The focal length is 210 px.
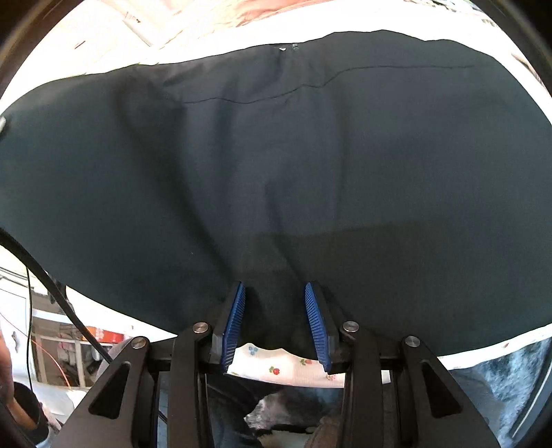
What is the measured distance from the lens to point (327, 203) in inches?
5.50

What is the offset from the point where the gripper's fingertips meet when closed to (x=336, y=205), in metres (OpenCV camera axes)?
(0.040, -0.053, 0.009)

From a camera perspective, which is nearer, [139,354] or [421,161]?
[139,354]

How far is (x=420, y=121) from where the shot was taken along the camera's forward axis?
13.3 centimetres

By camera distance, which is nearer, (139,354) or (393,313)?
(139,354)

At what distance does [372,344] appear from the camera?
0.07m

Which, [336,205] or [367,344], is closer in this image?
[367,344]

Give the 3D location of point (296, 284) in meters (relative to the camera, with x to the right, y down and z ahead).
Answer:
(0.014, 0.033, 0.130)

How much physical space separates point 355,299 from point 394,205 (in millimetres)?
67

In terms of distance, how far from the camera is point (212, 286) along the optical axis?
0.431 ft

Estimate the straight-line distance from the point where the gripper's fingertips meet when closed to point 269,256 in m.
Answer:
0.02

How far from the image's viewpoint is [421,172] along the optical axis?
0.416 ft

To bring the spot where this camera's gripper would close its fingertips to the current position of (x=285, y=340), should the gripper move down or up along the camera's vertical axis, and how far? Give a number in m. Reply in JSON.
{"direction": "down", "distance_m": 0.032}

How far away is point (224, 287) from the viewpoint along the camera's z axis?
0.432 ft

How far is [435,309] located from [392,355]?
7.0 cm

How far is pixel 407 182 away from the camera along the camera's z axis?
0.13 metres

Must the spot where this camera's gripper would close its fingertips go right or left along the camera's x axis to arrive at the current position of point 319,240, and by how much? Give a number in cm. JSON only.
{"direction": "right", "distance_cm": 2.7}

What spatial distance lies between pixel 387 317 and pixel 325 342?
0.207ft

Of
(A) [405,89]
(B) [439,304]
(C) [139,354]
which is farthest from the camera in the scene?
(A) [405,89]

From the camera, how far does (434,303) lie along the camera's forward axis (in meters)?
0.10

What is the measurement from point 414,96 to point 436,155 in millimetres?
66

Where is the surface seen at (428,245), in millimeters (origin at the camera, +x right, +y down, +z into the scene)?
(101, 10, 113)

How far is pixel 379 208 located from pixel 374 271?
4.2 centimetres

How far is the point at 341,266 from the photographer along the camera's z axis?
0.13 meters

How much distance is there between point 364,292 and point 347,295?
11 mm

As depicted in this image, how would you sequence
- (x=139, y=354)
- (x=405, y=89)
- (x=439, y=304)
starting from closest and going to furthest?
1. (x=139, y=354)
2. (x=439, y=304)
3. (x=405, y=89)

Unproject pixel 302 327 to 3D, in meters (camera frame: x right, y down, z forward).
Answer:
(0.017, 0.060, 0.122)
